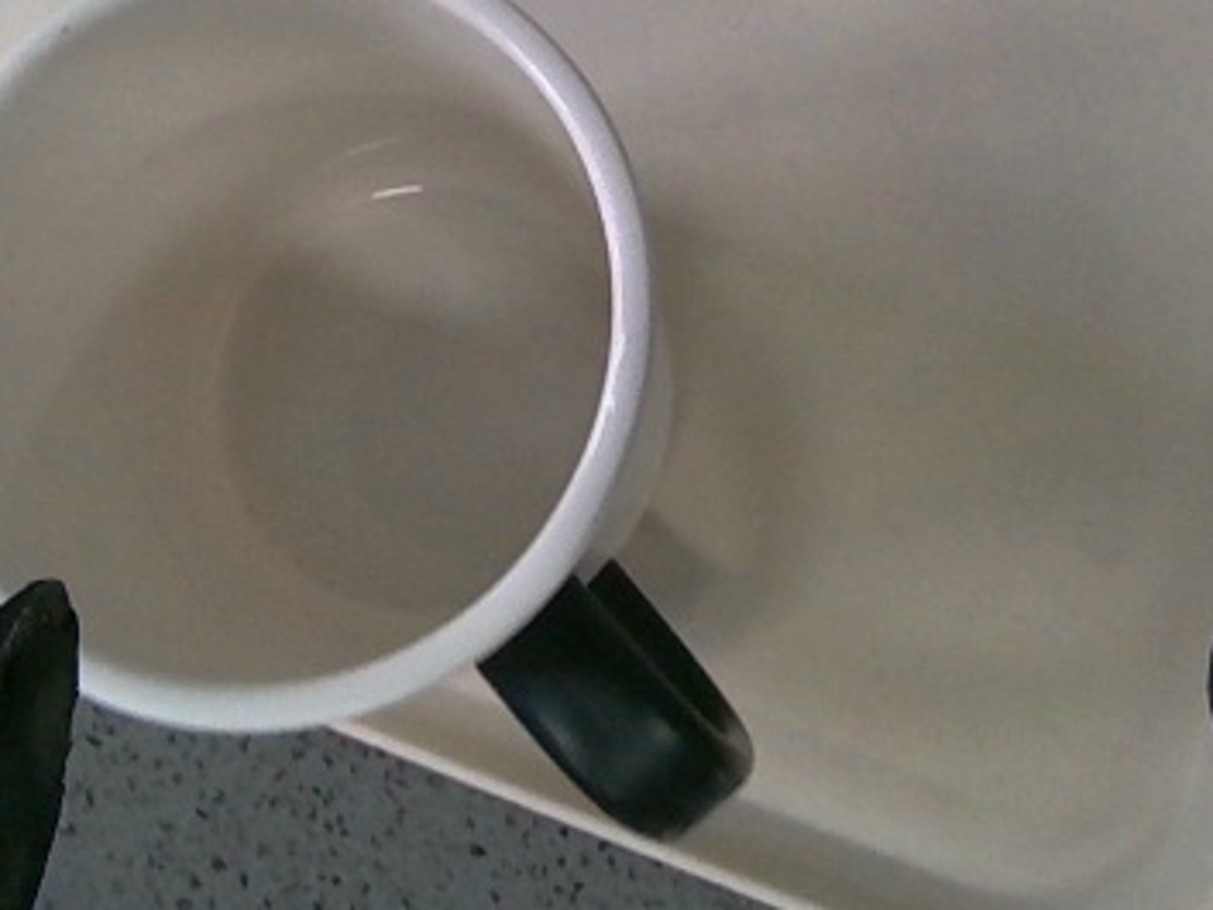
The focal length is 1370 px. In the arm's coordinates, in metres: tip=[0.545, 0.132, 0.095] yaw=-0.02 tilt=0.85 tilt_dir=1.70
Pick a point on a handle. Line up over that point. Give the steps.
Handle: at (596, 674)
Where the gripper would land: (685, 679)
Error right in the image: about -0.011 m
Error up in the image: about 0.001 m
Image right, in the arm's axes = (cos(yaw), sin(yaw)) = (cos(-0.02), sin(-0.02)) = (1.000, -0.020)
Image up, in the arm's axes = (-sin(yaw), cos(yaw)) = (0.020, 1.000)
Move = error right * image right + error up * image up = -0.011 * (1.000, -0.020) + 0.001 * (0.020, 1.000) = (-0.011, 0.001) m
Goal = tip + move = (0.545, 0.132) + (-0.011, 0.001) = (0.534, 0.133) m
Length of the move = sqrt((-0.011)^2 + 0.001^2) = 0.011 m
Lined up already (within 0.02 m)? 0.011 < 0.02, so yes
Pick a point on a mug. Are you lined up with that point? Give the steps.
Mug: at (276, 341)
Where the gripper would land: (685, 679)
Error right in the image: about -0.076 m
Error up in the image: about 0.062 m
Image right, in the arm's axes = (cos(yaw), sin(yaw)) = (cos(-0.02), sin(-0.02)) = (1.000, -0.020)
Image up, in the arm's axes = (-sin(yaw), cos(yaw)) = (0.020, 1.000)
Move = error right * image right + error up * image up = -0.076 * (1.000, -0.020) + 0.062 * (0.020, 1.000) = (-0.075, 0.064) m
Goal = tip + move = (0.545, 0.132) + (-0.075, 0.064) = (0.470, 0.196) m
Length of the move = sqrt((-0.075)^2 + 0.064^2) = 0.099 m
Lined up (within 0.02 m)? 0.099 >= 0.02, so no
